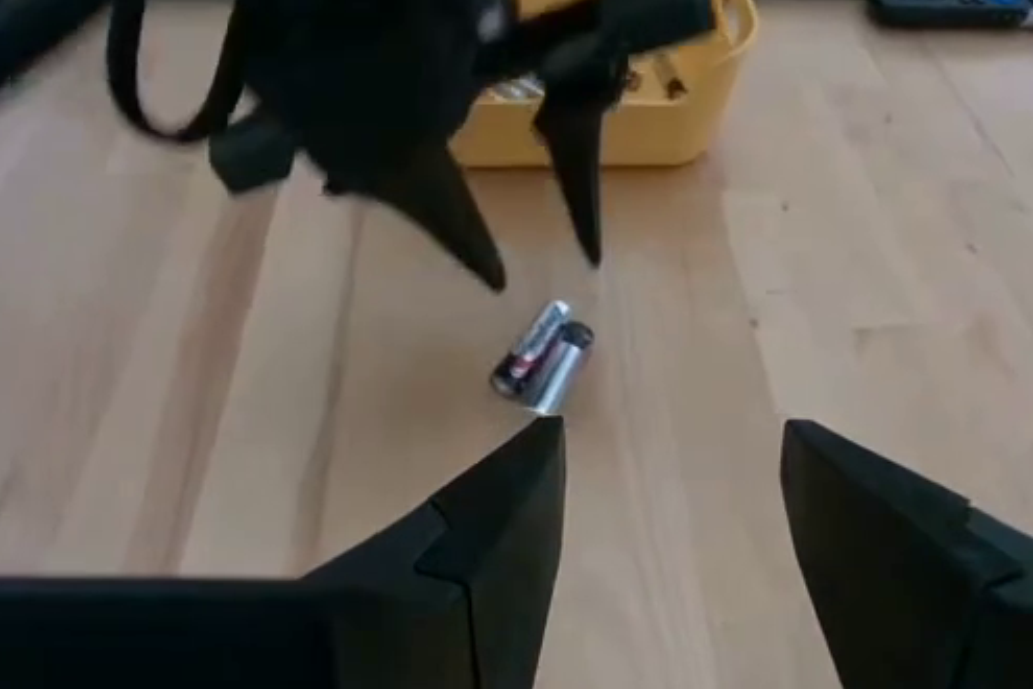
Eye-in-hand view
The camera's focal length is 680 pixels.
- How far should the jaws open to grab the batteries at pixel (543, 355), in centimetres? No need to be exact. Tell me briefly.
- Probably around 3 centimeters.
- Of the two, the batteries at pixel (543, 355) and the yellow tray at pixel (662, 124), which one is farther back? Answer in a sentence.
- The yellow tray is the more distant one.
